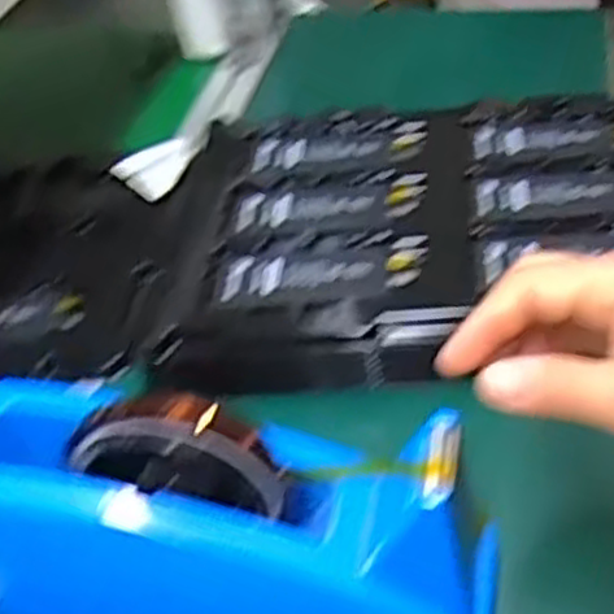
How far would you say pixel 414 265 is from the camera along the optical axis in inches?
20.64

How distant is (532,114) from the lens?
2.006 feet

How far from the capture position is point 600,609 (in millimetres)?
397

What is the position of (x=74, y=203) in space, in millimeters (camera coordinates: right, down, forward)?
(-158, -74, 668)

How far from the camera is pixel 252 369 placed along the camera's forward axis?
1.653 feet

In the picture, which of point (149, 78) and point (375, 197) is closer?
point (375, 197)

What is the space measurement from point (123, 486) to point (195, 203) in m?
0.30

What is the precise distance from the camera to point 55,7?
85.6 centimetres

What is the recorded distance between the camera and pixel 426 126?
0.62 meters

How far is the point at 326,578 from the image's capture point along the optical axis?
0.37 metres

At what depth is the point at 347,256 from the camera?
0.53 meters

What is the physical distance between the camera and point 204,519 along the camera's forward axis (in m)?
0.37

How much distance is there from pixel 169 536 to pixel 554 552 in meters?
0.17

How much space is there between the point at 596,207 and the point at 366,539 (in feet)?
0.87

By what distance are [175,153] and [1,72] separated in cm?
31.4

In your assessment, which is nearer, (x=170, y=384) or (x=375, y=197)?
(x=170, y=384)

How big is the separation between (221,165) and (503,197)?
0.662ft

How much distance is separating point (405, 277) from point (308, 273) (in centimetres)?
5.6

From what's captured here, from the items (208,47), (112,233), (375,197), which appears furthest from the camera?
(208,47)

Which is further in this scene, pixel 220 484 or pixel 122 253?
pixel 122 253

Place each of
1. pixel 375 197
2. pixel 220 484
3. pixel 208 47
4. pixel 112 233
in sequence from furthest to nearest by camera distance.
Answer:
pixel 208 47
pixel 112 233
pixel 375 197
pixel 220 484

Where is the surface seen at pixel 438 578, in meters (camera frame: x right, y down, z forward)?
(0.054, 0.110, 0.379)

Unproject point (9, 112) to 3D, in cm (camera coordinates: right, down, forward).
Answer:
(-27.8, -18.8, 91.7)
